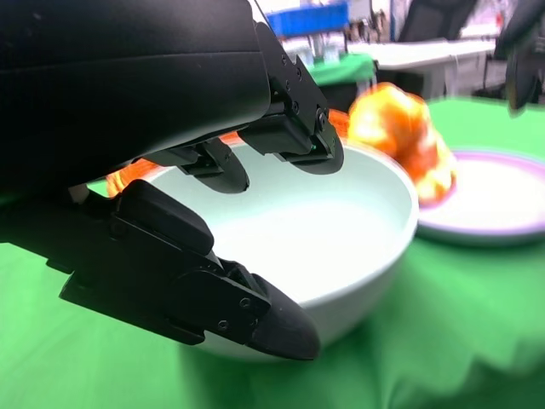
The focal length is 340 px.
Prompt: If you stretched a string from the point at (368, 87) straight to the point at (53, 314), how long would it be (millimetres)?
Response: 1038

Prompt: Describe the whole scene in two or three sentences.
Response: A black mechanical hand reaches in from the left over a white bowl on a green cloth. Behind the bowl are a bright orange, crumpled-looking item and a pale plate with a purple rim. The blurry background looks like an indoor workspace with tables, a blue container and other equipment.

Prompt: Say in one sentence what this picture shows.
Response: A black robotic gripper is at the rim of a white bowl on a green-covered surface, with a crumpled orange item and a purple-rimmed plate behind it.

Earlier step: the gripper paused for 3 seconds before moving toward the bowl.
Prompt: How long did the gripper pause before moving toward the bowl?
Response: 3 seconds

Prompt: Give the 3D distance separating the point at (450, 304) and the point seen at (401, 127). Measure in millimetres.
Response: 217

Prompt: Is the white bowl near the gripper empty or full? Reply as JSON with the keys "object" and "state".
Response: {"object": "white bowl", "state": "empty"}

